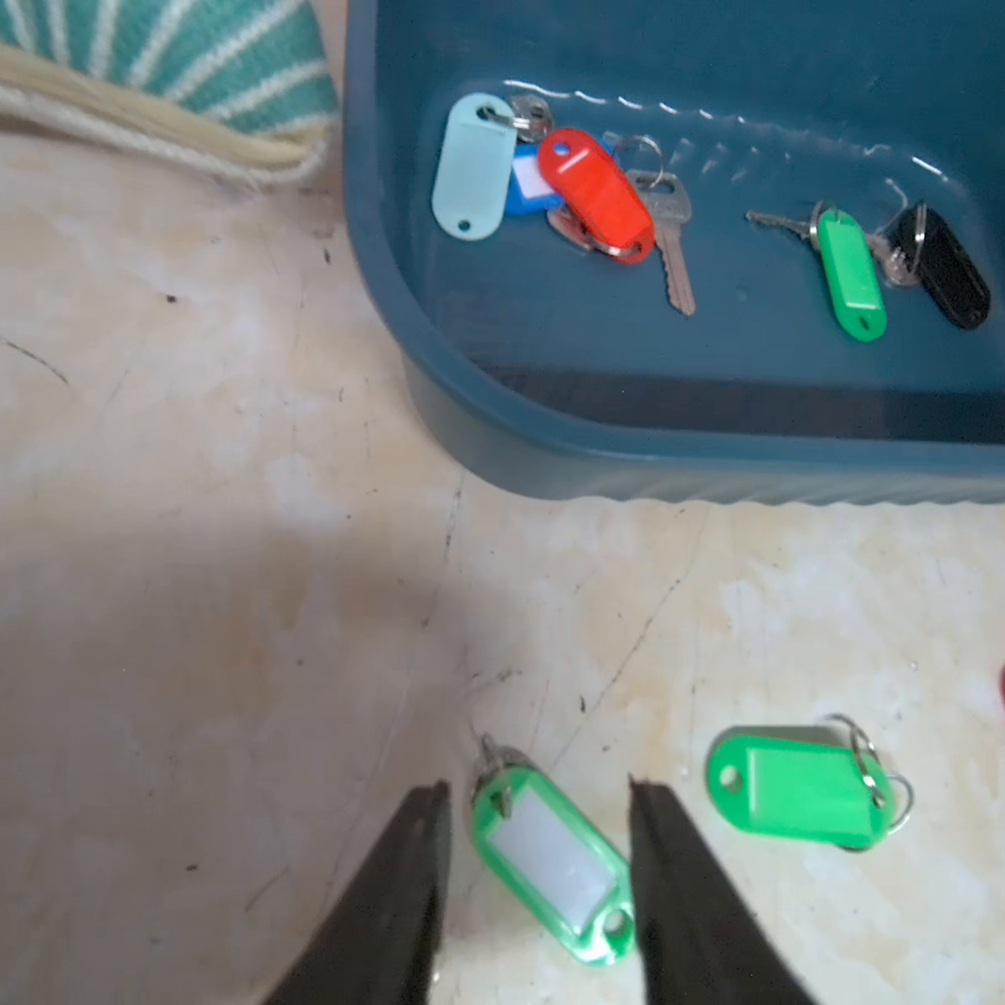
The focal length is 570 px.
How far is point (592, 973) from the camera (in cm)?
13.1
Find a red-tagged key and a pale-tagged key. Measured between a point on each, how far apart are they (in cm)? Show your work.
Red-tagged key: pixel (579, 169), depth ≈ 18.3 cm
Pale-tagged key: pixel (668, 203), depth ≈ 19.6 cm
Difference across the image ≈ 3.2 cm
Depth difference = 19.6 - 18.3 = 1.3 cm
Straight-line distance = √(difference across the image² + depth difference²) = √(3.2² + 1.3²) = 3.5 cm
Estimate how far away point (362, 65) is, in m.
0.10
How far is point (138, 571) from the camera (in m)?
0.13
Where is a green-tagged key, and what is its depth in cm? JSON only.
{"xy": [551, 856], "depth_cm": 13.3}
